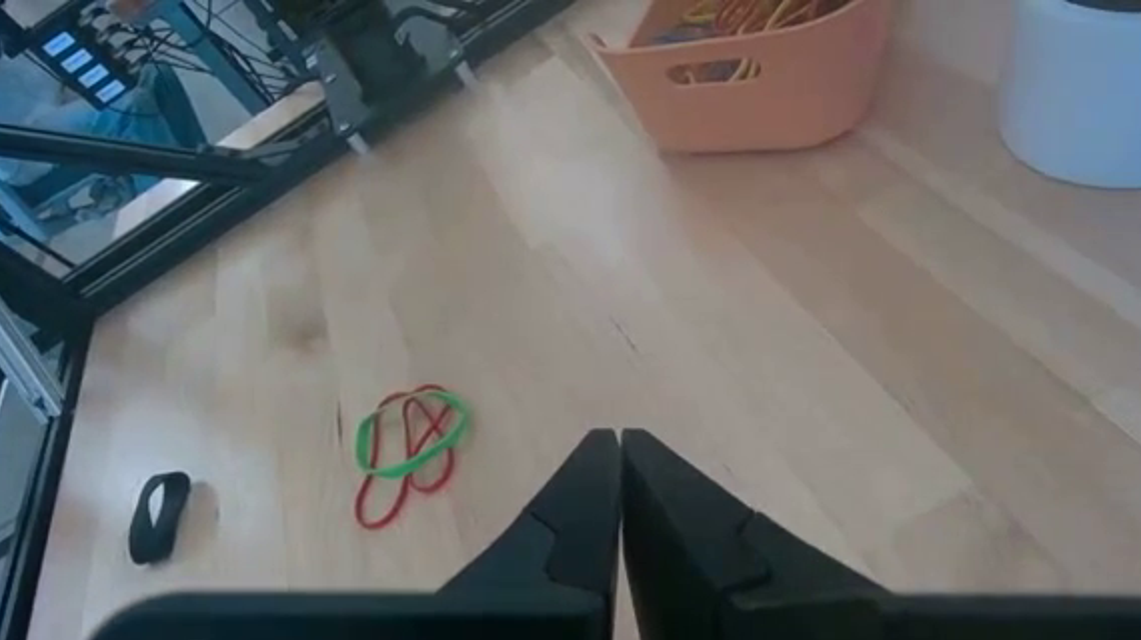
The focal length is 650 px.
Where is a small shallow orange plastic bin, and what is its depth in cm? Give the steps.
Position in the image: (765, 73)
Opposite edges: (611, 77), (877, 77)
Size in pixels = 877 - 611 = 266 px
Physical size ≈ 12.9 cm
Distance = focal length × physical size / size in pixels = 650 × 12.9 / 266 = 31.5 cm
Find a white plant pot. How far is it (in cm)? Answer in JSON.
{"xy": [1111, 91], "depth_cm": 23.3}
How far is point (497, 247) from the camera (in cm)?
40.3
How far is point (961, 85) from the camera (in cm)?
32.4
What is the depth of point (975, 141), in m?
0.301
